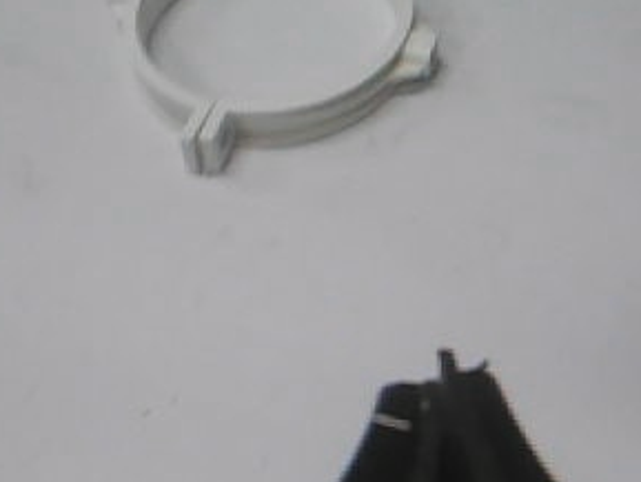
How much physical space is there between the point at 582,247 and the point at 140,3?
0.213 m

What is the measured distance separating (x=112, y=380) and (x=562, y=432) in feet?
0.497

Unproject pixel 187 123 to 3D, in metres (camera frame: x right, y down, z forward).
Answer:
(-0.052, -0.047, 0.437)

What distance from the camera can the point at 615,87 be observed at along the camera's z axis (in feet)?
1.465

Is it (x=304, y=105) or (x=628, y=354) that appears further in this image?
(x=304, y=105)

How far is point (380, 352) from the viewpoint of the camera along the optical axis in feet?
1.249

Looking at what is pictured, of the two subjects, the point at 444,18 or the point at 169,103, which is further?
the point at 444,18

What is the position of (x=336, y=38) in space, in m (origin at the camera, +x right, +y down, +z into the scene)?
(0.007, -0.088, 0.474)

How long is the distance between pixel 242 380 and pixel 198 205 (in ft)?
0.260

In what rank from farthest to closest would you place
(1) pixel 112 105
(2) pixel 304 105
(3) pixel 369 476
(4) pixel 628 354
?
(1) pixel 112 105
(2) pixel 304 105
(4) pixel 628 354
(3) pixel 369 476

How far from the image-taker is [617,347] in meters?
0.375

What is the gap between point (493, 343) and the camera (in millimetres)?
379

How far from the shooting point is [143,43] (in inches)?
18.30

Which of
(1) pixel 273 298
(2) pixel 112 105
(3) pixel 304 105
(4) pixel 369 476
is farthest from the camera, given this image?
(2) pixel 112 105

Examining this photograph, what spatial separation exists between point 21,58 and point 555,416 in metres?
0.272

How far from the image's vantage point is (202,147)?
0.424 m

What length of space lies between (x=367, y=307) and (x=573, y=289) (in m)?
0.075

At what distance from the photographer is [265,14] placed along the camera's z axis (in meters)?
0.487

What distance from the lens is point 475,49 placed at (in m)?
0.466

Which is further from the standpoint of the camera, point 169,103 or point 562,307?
point 169,103

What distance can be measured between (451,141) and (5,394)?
18.9cm

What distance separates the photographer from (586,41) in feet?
1.524

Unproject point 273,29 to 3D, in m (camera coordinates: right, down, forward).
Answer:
(-0.021, -0.093, 0.481)
